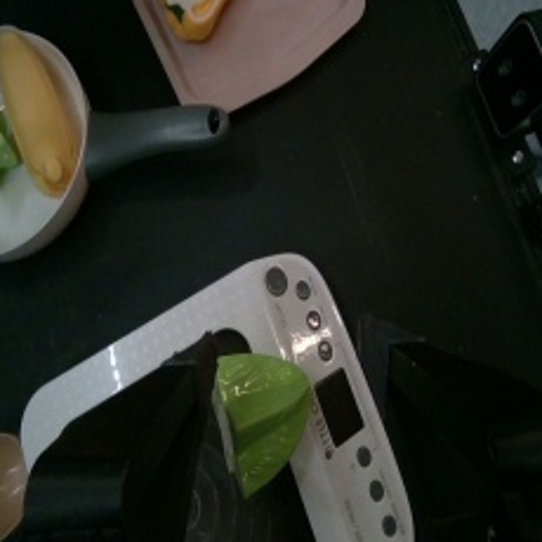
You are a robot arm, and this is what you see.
(1) Is the white scale near column 333, row 382 in front of the surface at column 182, row 274, as seen from the camera? True or false?
Solution: true
(2) Estimate the camera's range to the surface at column 519, row 104. (in cm) No need to be exact.
Solution: 24 cm
(3) The white scale near column 333, row 382 is how far from the surface at column 451, row 302 in cm? No need to be exact.
Solution: 10 cm
(4) Depth reading at the surface at column 208, row 111 in cm? No need to be exact.
Solution: 23 cm
(5) Which is closer: the surface at column 455, row 189, the surface at column 69, row 380?
Solution: the surface at column 69, row 380
(6) Distance of the surface at column 517, row 180 from the lens in cm? No need to be exact.
Solution: 25 cm
(7) Could you work out the distance between the surface at column 519, row 104 and the surface at column 69, row 380 in cm? No need to be exact.
Solution: 31 cm
